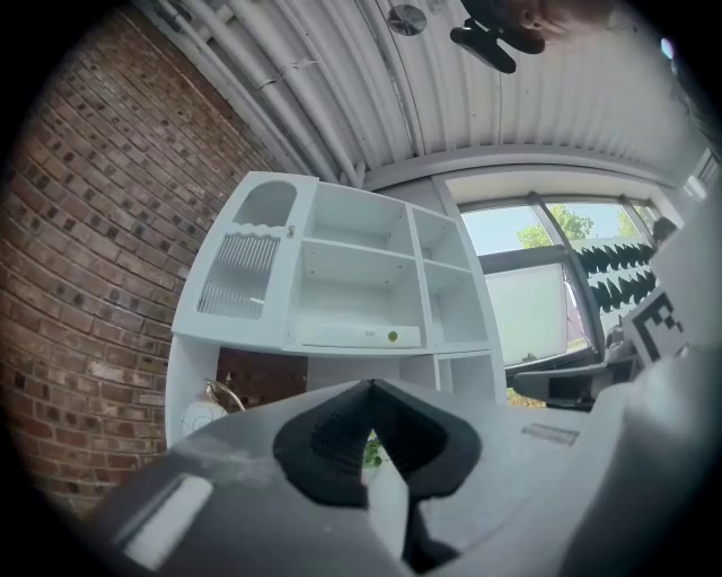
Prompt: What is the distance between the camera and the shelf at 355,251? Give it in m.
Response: approximately 0.53 meters

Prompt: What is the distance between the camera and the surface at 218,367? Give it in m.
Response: approximately 0.51 meters

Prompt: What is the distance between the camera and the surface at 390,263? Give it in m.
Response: approximately 0.59 meters

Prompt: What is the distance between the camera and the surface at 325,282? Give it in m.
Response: approximately 0.70 meters

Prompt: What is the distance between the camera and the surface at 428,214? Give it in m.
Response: approximately 0.73 meters

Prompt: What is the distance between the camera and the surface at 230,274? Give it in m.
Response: approximately 0.37 meters

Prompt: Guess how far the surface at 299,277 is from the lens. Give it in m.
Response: approximately 0.52 meters

